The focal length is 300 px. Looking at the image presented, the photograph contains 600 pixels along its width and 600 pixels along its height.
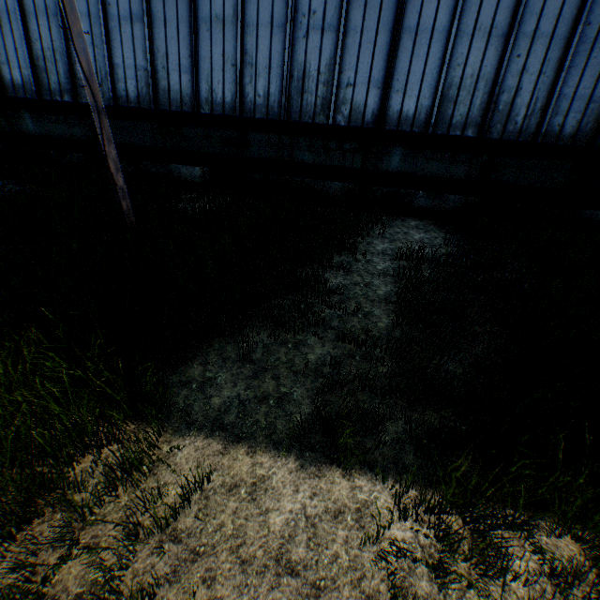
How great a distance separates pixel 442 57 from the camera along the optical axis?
8.06 m

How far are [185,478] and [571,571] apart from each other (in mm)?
3414

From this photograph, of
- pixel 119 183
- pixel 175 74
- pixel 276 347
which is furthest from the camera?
pixel 175 74

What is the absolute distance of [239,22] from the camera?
8.46m

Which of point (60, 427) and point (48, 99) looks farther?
point (48, 99)

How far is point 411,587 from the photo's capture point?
2.34 metres

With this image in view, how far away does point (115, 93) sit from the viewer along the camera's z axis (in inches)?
388

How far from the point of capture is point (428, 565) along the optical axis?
2.38 metres

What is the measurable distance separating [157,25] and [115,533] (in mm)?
12320

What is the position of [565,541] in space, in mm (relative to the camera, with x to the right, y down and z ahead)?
(2346, 2131, 2648)

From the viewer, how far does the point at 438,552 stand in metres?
2.51

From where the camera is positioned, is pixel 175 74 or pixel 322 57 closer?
pixel 322 57

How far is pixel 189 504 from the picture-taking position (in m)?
2.64

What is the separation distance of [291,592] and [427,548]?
1.19m

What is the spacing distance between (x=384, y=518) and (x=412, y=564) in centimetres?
35

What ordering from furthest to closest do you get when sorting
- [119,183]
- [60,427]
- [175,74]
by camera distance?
[175,74]
[119,183]
[60,427]

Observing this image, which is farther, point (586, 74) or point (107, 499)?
point (586, 74)

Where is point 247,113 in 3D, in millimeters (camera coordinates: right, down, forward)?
(-1627, -5820, 9383)

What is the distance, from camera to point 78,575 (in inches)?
90.2

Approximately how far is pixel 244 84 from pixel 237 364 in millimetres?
8992

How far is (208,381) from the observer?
12.6 ft

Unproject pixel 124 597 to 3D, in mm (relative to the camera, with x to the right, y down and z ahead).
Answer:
(-1293, 2190, 2207)

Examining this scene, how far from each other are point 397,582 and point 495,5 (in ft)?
38.2
